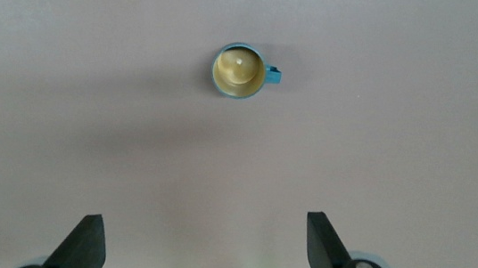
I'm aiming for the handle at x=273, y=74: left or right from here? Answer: right
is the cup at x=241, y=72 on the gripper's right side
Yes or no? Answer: yes
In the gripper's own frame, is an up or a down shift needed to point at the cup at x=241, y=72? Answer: up
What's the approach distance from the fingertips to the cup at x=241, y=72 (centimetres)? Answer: 44.6
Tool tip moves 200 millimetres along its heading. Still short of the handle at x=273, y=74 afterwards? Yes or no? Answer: yes
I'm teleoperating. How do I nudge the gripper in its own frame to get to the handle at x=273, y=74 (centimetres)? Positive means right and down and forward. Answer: [9.0, -4.4, 43.0]
